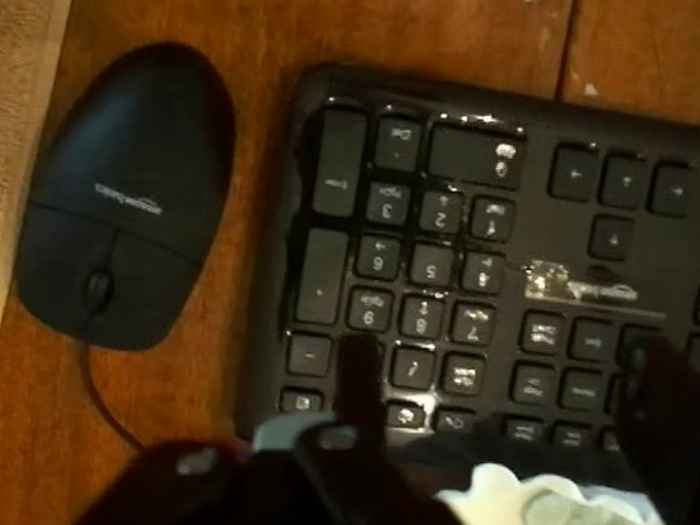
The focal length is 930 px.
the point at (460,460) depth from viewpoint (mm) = 340
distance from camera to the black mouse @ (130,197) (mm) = 296
